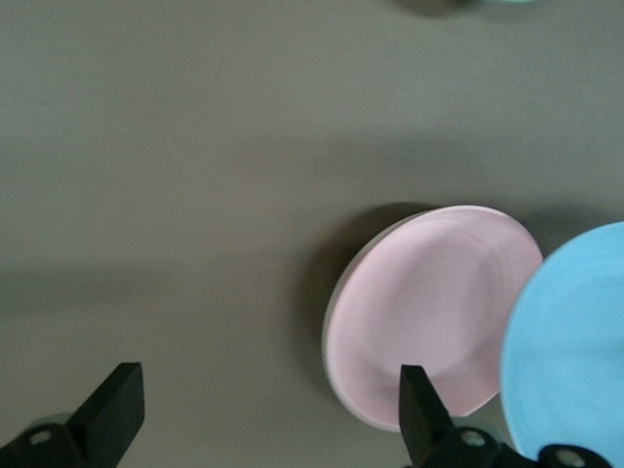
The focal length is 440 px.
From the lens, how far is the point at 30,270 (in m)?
0.293

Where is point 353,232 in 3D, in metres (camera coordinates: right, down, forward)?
(0.033, -0.001, 0.351)

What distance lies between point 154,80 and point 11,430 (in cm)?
27.3

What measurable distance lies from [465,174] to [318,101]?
13.8cm

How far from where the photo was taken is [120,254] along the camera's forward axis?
307 millimetres

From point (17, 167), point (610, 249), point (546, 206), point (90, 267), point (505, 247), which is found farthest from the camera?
point (546, 206)

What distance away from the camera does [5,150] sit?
0.272 meters

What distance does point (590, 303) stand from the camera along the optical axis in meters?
0.341

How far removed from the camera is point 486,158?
367 mm

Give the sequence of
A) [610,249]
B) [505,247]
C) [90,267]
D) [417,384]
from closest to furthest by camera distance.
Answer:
[417,384] → [90,267] → [610,249] → [505,247]

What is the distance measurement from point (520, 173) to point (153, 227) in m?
0.302

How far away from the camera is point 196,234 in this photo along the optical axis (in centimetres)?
31.8

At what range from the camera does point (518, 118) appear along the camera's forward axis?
36.6 cm

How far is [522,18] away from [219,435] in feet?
1.357

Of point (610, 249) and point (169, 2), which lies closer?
point (169, 2)

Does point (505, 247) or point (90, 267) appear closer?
point (90, 267)

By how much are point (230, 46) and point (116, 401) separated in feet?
0.792

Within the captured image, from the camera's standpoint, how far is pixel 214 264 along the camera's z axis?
12.88 inches

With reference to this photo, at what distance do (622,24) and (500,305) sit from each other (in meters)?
0.256

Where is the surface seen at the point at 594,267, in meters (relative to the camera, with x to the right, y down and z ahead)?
(0.209, 0.024, 0.330)

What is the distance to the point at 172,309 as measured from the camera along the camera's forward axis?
327mm

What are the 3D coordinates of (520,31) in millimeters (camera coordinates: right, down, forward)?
(165, -160, 348)

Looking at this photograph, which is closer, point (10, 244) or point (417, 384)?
point (417, 384)
